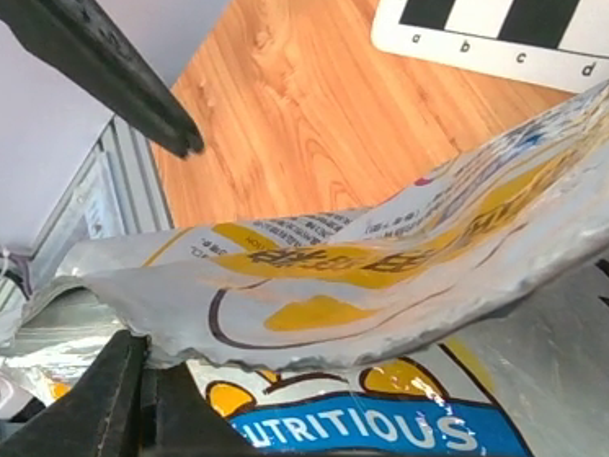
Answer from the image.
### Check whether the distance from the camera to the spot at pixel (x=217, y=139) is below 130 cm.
yes

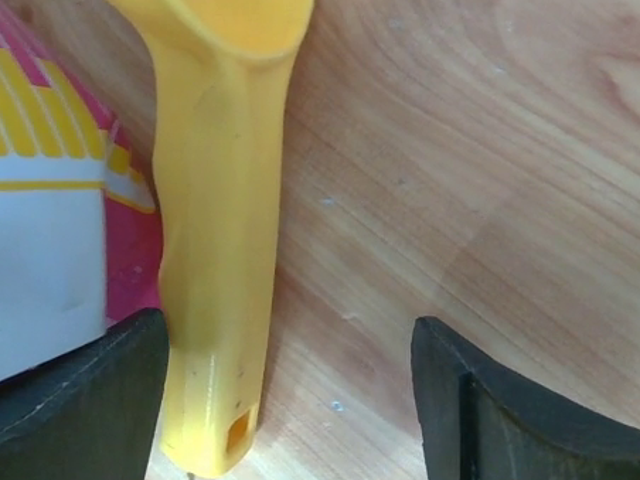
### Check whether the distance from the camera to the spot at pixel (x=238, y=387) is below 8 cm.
no

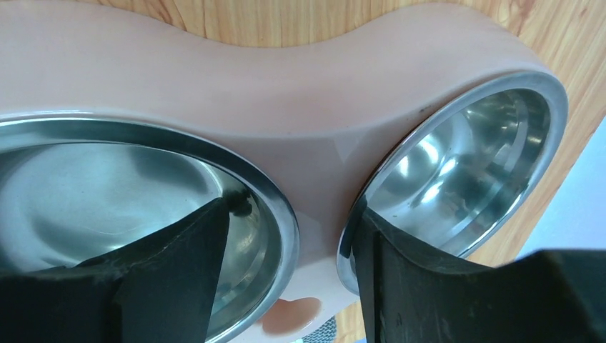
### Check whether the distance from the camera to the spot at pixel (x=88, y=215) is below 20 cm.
yes

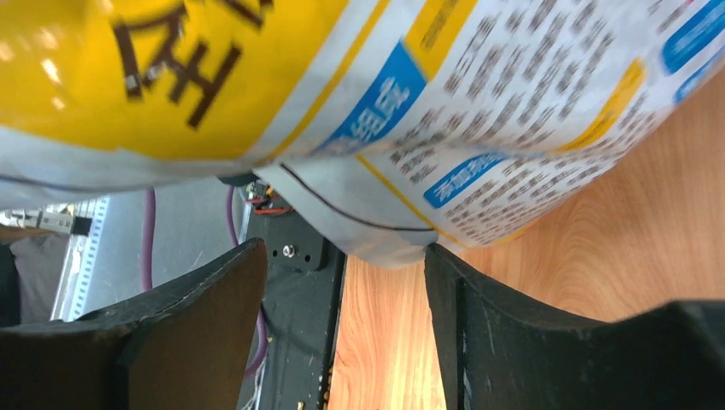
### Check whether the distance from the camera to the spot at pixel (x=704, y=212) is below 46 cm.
yes

